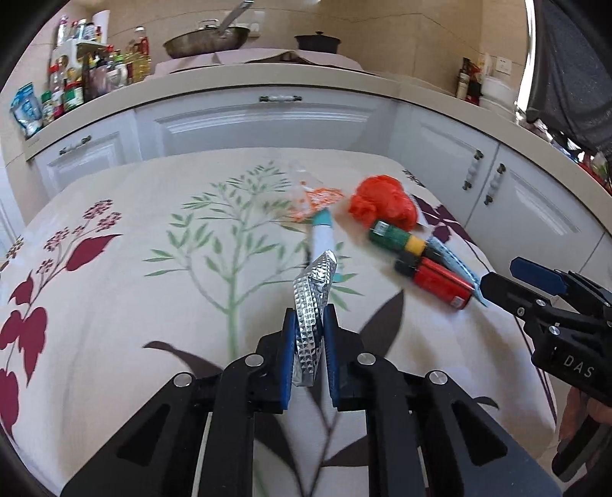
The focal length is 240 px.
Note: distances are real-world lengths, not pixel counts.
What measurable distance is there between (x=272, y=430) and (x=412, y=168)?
80.6 centimetres

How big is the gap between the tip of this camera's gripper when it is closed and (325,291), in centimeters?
1.8

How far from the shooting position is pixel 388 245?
7.92 inches

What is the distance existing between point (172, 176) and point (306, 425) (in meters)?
0.363

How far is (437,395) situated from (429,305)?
127 mm

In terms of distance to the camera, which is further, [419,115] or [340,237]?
[419,115]

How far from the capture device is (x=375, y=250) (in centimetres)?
21.1

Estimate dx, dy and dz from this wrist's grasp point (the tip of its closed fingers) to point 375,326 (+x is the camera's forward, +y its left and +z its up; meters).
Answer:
(0.023, -0.046, -0.013)

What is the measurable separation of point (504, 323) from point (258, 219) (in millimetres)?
262

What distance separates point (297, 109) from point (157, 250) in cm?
57.5

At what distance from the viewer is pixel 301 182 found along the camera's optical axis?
0.761ft

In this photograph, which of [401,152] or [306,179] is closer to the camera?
[306,179]

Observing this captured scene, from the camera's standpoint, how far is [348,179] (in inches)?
12.62

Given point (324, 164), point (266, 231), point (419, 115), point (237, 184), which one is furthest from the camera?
point (419, 115)

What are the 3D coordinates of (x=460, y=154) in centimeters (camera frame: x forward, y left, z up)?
(50.7, -42.0, 28.5)

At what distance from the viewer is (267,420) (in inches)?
4.03

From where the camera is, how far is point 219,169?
32.1 cm

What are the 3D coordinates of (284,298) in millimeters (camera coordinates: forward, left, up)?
(165, 18, -30)

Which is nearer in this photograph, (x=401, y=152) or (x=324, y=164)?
(x=324, y=164)

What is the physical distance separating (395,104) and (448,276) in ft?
2.470

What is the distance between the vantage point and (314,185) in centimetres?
23.2

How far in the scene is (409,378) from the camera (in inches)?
2.76

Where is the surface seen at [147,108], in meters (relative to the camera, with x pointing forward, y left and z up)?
(0.395, 0.409, 0.375)

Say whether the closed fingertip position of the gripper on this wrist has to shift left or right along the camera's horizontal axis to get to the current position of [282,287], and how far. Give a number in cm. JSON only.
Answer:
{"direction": "left", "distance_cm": 1.9}

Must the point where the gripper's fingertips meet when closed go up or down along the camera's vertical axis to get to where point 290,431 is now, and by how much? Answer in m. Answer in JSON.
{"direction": "down", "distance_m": 0.058}

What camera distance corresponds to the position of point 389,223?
0.674 feet

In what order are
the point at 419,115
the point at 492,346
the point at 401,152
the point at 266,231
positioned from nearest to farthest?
the point at 492,346, the point at 266,231, the point at 419,115, the point at 401,152
